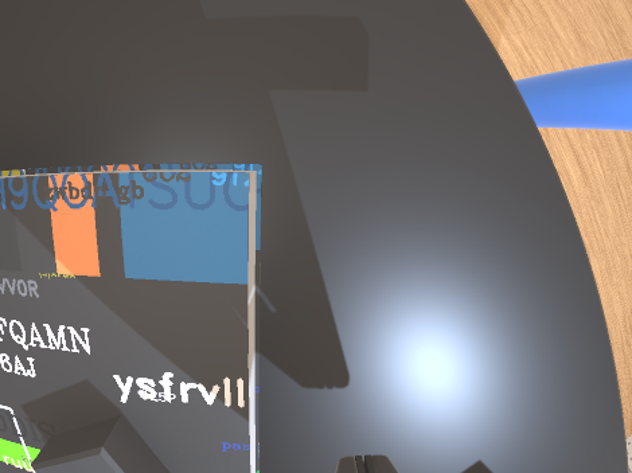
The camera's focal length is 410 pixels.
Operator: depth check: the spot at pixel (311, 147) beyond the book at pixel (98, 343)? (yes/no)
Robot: yes
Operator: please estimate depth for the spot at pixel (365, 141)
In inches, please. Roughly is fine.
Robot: 5 inches
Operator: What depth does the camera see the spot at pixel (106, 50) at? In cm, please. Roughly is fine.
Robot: 11 centimeters
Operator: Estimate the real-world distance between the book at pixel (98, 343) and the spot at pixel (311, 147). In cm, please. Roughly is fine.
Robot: 8 centimeters
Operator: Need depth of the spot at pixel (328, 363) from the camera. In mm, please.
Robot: 141 millimeters
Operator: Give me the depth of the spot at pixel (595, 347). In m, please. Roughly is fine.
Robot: 0.15 meters
